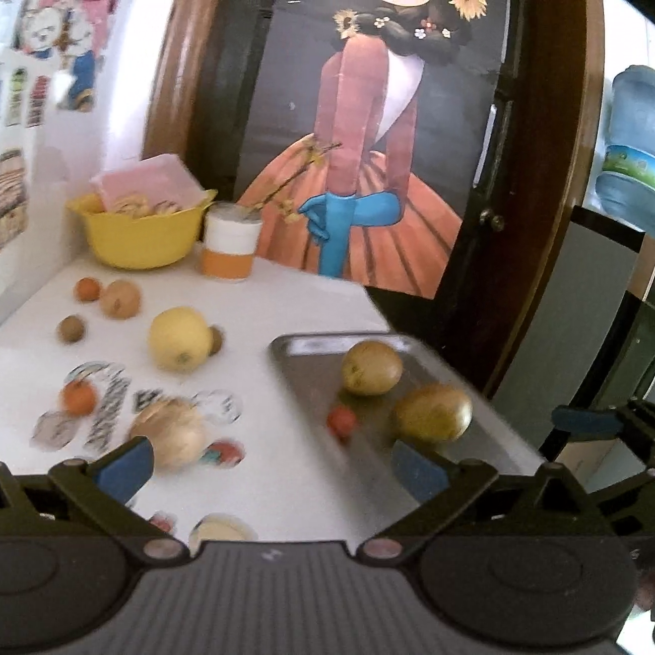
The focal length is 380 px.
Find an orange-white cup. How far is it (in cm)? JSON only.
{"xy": [232, 226], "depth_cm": 49.1}
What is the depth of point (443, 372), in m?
0.40
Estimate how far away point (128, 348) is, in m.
0.34
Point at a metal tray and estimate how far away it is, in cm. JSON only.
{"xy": [310, 360], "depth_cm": 39.2}
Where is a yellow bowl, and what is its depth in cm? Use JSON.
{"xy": [122, 242], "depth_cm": 45.0}
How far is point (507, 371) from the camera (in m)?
0.82
